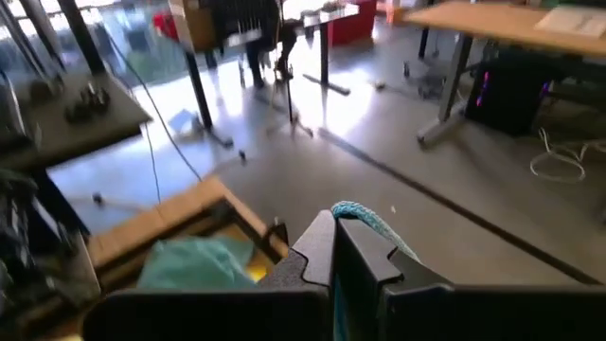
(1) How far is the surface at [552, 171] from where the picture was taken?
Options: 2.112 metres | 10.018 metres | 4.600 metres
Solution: 2.112 metres
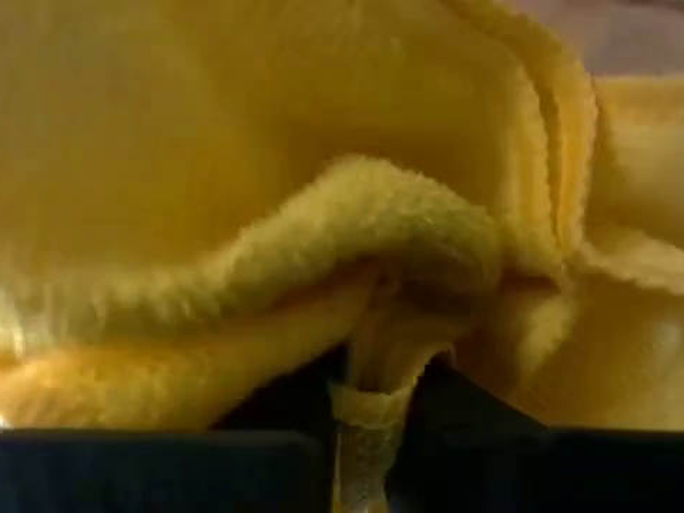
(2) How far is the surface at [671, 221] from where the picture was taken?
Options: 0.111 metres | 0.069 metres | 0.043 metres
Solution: 0.111 metres
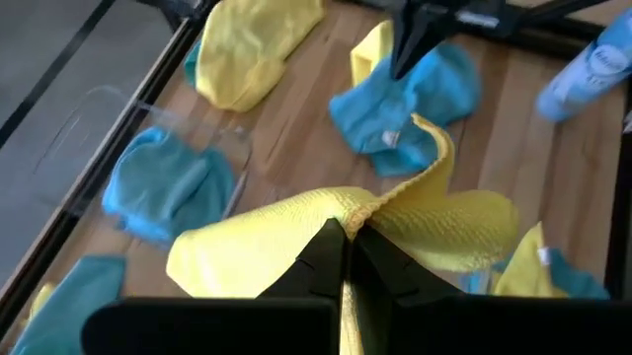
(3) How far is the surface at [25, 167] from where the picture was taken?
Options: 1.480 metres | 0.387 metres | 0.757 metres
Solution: 1.480 metres
